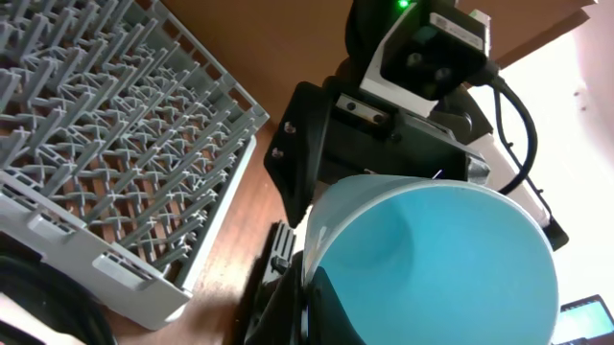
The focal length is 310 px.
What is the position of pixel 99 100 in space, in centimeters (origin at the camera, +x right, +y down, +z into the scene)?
(-31.1, -10.9, 46.1)

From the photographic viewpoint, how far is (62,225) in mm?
317

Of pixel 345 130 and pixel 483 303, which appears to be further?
pixel 345 130

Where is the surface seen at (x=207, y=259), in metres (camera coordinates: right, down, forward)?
(-0.172, 0.148, 0.534)

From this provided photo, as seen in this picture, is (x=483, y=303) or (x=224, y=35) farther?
(x=224, y=35)

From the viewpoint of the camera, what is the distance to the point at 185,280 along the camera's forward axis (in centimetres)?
44.7

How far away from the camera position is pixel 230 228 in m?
0.612

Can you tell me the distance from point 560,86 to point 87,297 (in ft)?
6.998

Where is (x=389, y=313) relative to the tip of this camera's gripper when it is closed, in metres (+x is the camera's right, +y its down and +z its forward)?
(0.037, 0.028, 0.042)

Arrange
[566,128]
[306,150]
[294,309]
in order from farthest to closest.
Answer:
[566,128], [306,150], [294,309]

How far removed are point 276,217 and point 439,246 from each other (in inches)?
24.78

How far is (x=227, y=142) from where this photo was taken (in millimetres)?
695

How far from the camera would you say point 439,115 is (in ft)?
0.837

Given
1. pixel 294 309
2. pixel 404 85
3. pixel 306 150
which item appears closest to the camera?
pixel 294 309

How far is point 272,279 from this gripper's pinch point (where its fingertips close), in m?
0.518

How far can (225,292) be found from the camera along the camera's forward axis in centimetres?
52.9

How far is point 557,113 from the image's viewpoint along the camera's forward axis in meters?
1.674

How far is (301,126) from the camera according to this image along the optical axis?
17.1 centimetres

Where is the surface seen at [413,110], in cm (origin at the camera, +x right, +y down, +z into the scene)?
(7.2, -4.2, 21.0)

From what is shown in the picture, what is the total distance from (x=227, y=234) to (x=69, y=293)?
277 millimetres

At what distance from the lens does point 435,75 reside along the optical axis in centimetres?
17.8

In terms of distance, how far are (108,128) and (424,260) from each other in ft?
1.697

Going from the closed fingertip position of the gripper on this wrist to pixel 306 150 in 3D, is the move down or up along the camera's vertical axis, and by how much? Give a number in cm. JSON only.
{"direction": "up", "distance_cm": 4.5}

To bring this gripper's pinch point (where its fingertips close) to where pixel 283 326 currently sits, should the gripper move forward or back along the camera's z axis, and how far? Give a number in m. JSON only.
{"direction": "back", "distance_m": 0.034}

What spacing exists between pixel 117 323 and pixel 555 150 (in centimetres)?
213.2

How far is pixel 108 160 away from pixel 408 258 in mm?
484

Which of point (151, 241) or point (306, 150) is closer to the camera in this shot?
point (306, 150)
